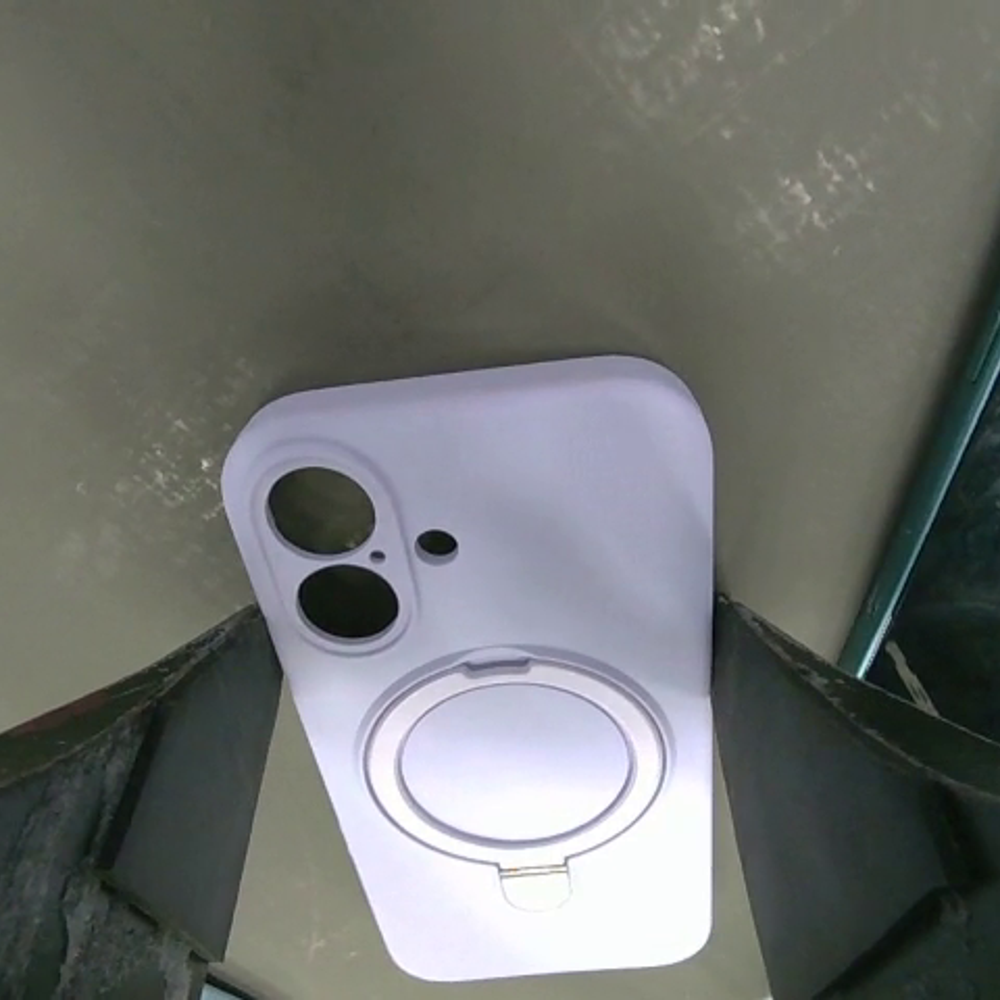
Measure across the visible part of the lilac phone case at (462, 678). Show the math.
Physical span ≈ 7.3 cm
Endpoints: (294, 697), (708, 652)
Apparent span = √((708 - 294)² + (697 - 652)²) = 416 px
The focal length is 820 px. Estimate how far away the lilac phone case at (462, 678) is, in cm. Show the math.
Distance = focal length · physical span / apparent span = 820 · 7.3 / 416 = 14.4 cm
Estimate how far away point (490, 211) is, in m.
0.11
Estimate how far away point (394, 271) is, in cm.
11.7
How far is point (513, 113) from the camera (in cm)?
10.7
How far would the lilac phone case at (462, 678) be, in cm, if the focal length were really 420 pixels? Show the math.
Distance = focal length · physical span / apparent span = 420 · 7.3 / 416 = 7.4 cm
